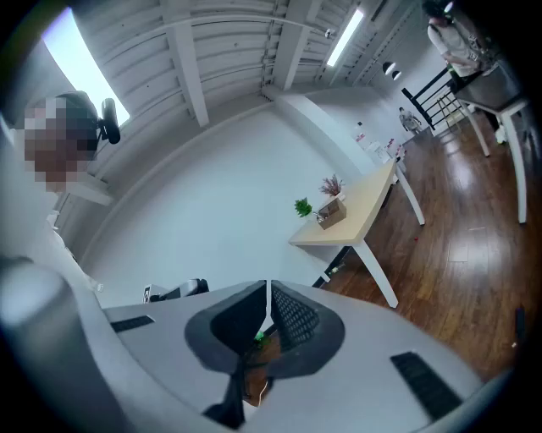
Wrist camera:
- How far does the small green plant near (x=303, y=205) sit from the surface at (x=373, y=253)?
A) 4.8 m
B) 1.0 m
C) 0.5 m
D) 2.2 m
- B
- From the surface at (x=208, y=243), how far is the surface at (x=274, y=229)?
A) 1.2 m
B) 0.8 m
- B
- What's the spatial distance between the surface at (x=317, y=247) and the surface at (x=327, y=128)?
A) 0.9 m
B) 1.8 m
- B
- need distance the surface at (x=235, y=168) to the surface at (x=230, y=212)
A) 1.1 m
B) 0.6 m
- B
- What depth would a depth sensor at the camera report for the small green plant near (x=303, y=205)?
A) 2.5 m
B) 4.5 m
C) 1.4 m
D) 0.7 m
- C
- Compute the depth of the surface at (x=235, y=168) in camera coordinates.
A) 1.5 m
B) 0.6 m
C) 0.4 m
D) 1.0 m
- A
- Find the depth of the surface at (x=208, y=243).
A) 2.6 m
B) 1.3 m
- B
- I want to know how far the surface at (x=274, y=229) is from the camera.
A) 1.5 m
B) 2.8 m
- A
